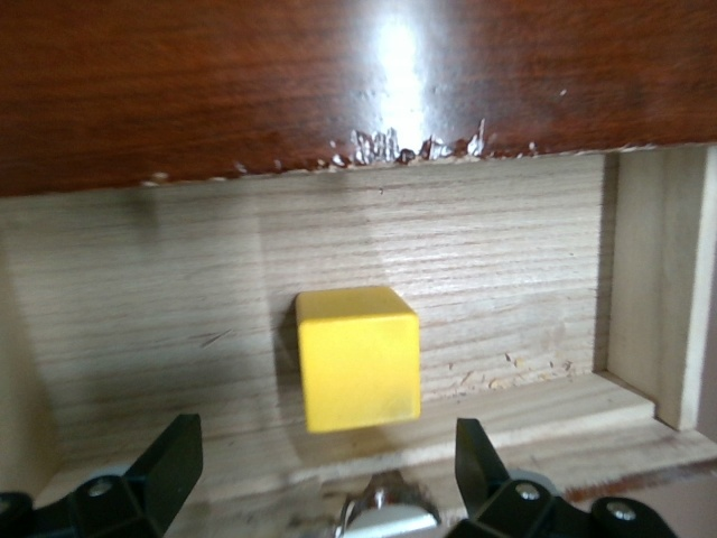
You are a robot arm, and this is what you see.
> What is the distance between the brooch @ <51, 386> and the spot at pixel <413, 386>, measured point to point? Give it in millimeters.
I can't tell, because I don't see any brooch.
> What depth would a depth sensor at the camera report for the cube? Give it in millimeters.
169 mm
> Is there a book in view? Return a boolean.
False
